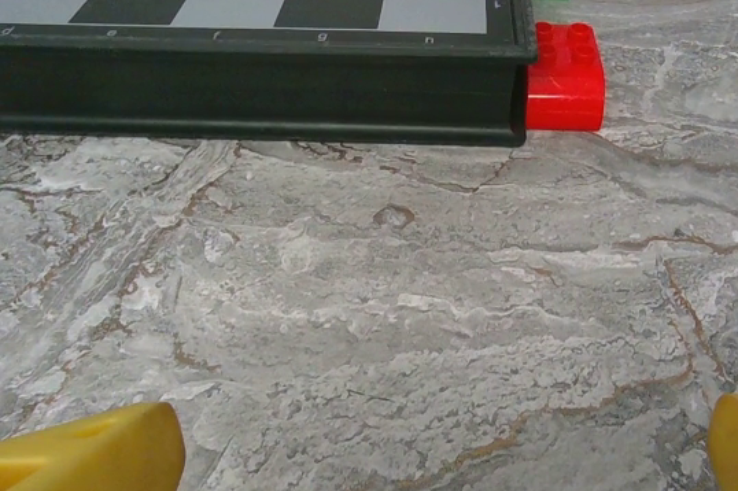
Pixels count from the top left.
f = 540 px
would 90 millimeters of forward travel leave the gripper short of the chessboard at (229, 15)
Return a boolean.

True

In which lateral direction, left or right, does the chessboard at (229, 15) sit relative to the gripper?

Left.

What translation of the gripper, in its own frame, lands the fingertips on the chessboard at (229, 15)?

82 millimeters to the left / 56 millimeters up / 152 millimeters forward.

